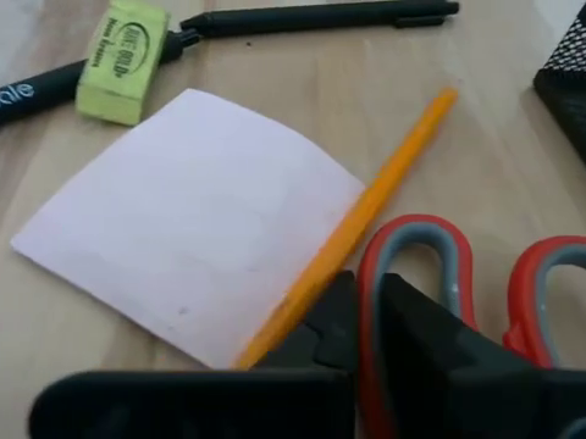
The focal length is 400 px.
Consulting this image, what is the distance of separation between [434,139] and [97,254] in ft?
0.320

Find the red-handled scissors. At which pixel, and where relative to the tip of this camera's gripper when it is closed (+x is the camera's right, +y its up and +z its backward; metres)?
[523,293], offset (0.031, 0.003, 0.025)

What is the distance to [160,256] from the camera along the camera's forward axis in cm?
8.6

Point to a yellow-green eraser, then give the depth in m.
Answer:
(122, 61), 0.117 m

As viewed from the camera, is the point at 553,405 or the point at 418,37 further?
the point at 418,37

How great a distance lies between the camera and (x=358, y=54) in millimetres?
138

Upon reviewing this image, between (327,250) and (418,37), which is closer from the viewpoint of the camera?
(327,250)

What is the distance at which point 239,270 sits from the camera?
0.087 metres

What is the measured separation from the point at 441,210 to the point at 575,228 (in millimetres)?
44

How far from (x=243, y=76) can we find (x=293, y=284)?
72 mm

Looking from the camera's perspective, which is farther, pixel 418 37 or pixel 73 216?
pixel 418 37

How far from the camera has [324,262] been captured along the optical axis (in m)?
0.090

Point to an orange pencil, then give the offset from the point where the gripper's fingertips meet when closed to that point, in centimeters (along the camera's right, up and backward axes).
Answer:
(355, 226), offset (-0.5, 1.7, 1.2)

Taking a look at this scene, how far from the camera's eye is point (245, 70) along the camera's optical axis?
126mm

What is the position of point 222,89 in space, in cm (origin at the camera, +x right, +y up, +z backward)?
(-2.1, 3.9, -12.1)

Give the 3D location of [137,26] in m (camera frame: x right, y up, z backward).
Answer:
(-0.048, 0.061, -0.128)

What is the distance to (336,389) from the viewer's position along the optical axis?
3.5cm

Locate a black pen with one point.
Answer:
(315,16)

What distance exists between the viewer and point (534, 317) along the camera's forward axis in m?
0.080

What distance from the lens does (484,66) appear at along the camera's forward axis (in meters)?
0.145
